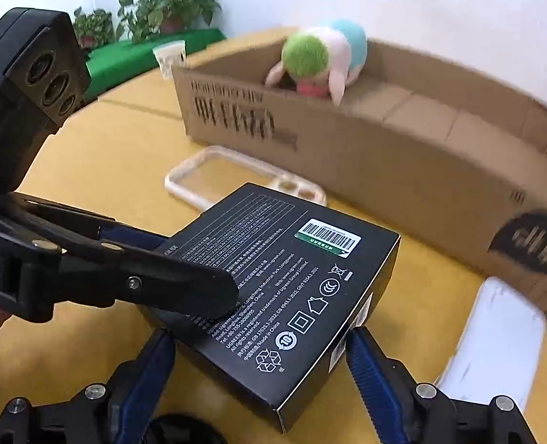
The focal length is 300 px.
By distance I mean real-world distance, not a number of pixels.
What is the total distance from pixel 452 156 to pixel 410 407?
150 millimetres

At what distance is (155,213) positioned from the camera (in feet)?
0.848

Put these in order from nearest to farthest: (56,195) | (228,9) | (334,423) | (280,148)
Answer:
(334,423)
(280,148)
(56,195)
(228,9)

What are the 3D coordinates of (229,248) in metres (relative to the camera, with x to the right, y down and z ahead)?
(-0.020, 0.012, 0.135)

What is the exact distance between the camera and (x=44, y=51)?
7.9 cm

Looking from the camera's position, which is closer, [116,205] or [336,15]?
[116,205]

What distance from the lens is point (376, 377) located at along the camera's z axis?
0.263 feet

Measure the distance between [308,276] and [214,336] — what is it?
44mm

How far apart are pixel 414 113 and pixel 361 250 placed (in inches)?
13.34

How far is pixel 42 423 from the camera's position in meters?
0.047

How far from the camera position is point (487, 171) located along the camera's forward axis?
144 mm

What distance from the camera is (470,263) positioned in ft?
0.623

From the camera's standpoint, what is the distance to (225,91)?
0.825ft

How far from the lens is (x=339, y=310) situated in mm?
104

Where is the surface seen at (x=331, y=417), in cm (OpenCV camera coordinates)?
(3.4, 10.7, 13.5)

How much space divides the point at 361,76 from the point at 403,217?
378mm

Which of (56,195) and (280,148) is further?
(56,195)

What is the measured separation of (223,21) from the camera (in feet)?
3.686

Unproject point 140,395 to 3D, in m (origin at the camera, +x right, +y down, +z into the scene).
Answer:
(-0.038, 0.049, 0.068)

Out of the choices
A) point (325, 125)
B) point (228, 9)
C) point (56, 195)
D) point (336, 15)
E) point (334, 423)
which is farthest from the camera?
point (228, 9)

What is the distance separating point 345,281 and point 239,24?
4.399ft

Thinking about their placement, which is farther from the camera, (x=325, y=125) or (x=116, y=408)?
(x=325, y=125)

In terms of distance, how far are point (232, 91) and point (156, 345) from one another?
8.80 inches
